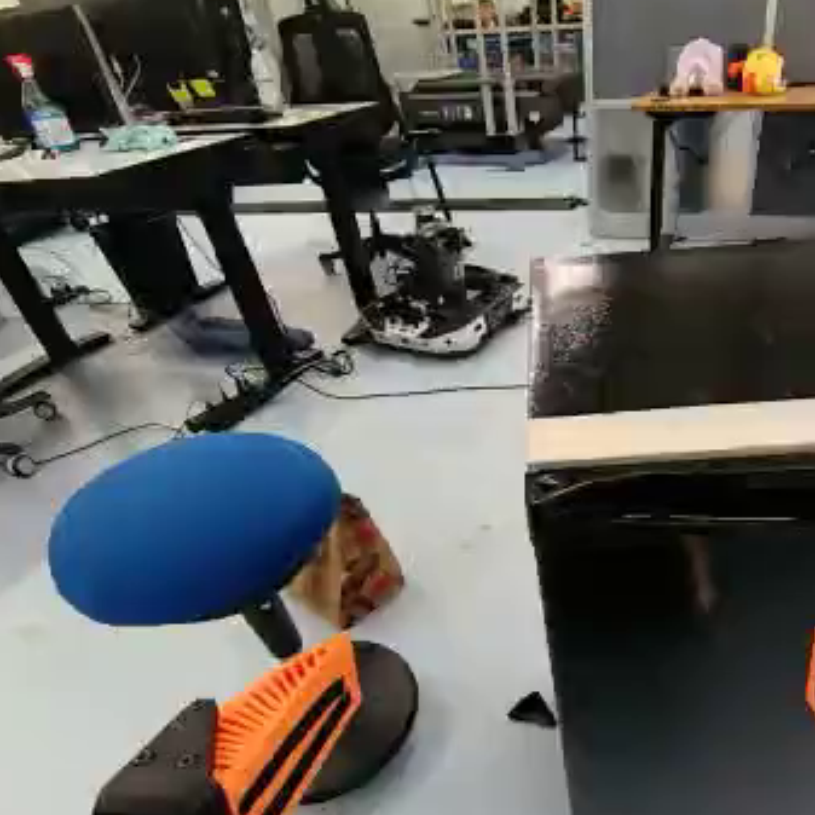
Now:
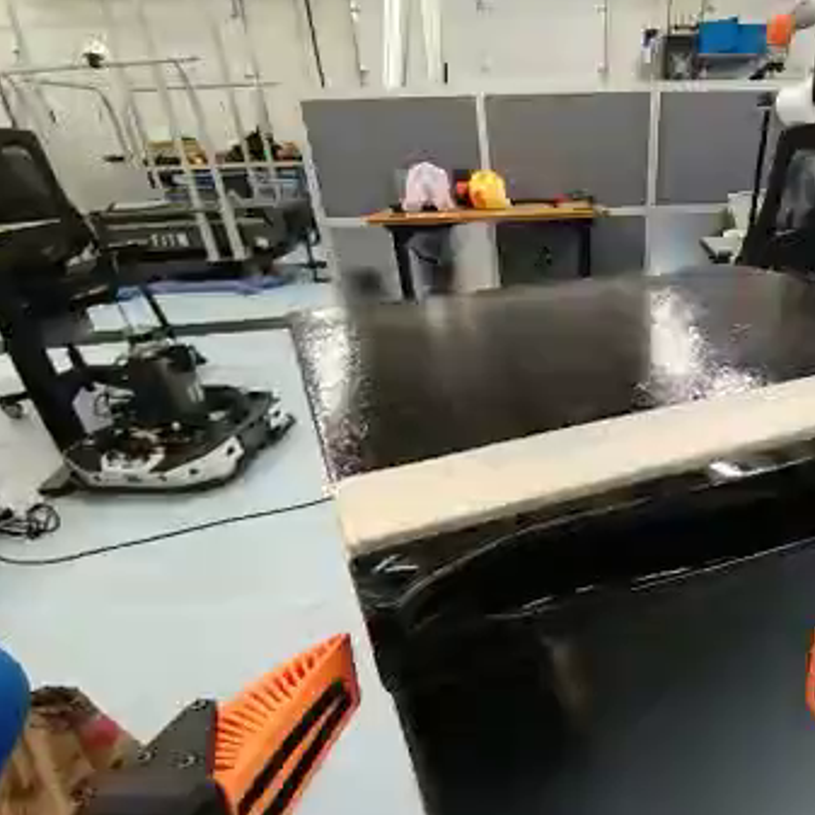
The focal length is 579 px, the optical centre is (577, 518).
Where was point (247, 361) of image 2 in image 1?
[505, 241]
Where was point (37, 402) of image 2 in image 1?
[346, 262]
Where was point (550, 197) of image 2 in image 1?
out of view
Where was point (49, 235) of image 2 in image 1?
[368, 117]
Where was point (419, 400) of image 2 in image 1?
[599, 364]
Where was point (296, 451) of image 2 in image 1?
[529, 334]
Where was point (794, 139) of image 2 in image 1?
out of view
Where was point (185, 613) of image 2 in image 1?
[427, 458]
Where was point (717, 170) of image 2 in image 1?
out of view
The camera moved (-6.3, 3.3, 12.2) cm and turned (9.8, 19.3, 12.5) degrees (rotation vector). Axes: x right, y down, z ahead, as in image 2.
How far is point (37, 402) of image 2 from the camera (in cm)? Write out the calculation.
In image 1: (346, 262)
Lens distortion: too large to triangulate
Depth by eye ~ 172.5 cm
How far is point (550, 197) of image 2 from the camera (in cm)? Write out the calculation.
In image 1: out of view, so can't triangulate
Depth by eye ~ 287.5 cm
